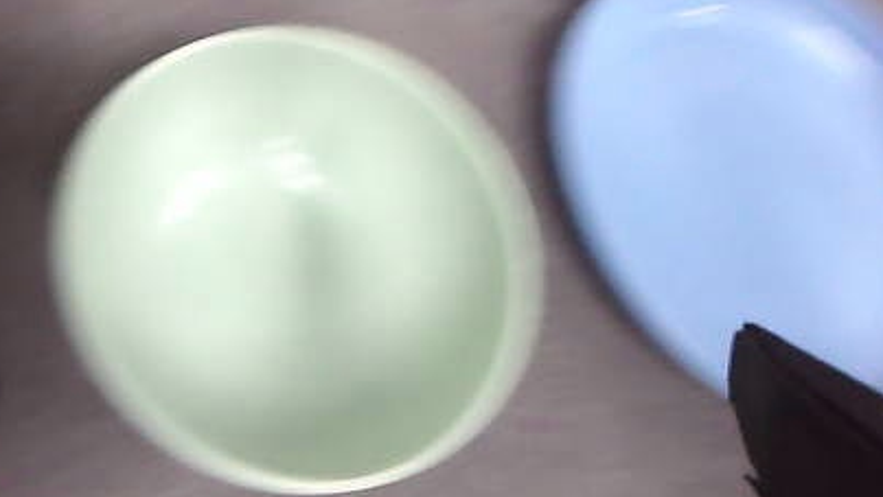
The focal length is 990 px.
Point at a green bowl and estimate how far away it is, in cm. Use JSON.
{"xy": [296, 255], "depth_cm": 33.9}
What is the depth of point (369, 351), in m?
0.315
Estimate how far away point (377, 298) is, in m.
0.326
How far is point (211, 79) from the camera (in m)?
0.308
